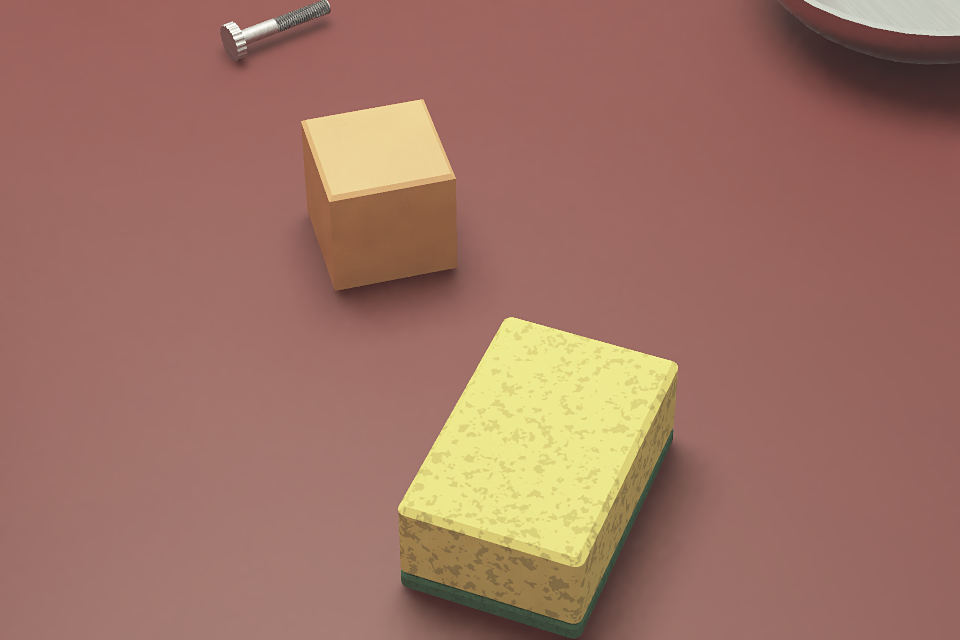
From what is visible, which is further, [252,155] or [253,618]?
[252,155]

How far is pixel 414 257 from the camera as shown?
0.84 m

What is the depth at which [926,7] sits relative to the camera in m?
0.94

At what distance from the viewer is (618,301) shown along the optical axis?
2.737 feet

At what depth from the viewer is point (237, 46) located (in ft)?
3.02

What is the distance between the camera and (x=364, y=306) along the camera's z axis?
2.733 ft

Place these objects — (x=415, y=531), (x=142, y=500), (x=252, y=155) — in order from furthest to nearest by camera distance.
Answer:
(x=252, y=155) > (x=142, y=500) > (x=415, y=531)

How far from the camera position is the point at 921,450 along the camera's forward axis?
30.87 inches

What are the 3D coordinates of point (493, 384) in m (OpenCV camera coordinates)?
(0.004, 0.020, 0.756)

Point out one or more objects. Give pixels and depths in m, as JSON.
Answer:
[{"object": "block", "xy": [380, 194], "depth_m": 0.812}, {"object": "sponge", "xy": [538, 476], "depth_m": 0.729}]

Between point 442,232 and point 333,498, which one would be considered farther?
point 442,232

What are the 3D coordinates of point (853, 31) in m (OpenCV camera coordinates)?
(0.135, -0.105, 0.888)

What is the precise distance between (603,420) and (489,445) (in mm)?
36

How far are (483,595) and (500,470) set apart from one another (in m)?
0.04

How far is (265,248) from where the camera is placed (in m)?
0.85

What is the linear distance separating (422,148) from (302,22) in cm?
13.3

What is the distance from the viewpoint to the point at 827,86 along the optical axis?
3.008ft

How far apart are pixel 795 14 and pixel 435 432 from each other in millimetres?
231
